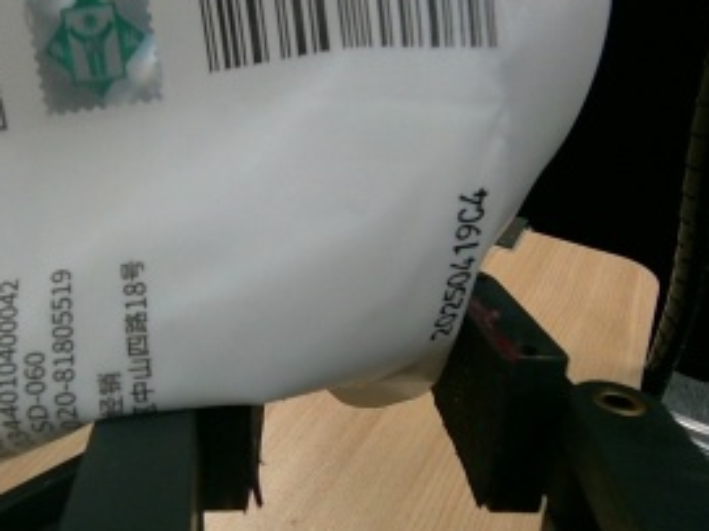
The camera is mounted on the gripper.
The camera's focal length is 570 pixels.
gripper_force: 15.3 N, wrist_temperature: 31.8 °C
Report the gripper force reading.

The gripper force reading is 15.3 N.

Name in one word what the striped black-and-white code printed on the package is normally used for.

Scanning

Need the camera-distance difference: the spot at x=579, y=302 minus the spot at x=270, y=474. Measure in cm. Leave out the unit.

11.6

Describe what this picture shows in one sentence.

A white plastic package with printed text, a barcode and a silver and green sticker is seen close up between dark gripper jaws, above a light wood-coloured surface.

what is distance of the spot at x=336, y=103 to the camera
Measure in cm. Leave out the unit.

6.1

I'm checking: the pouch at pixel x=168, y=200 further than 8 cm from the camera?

No.

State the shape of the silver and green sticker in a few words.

Roughly rectangular with serrated edges

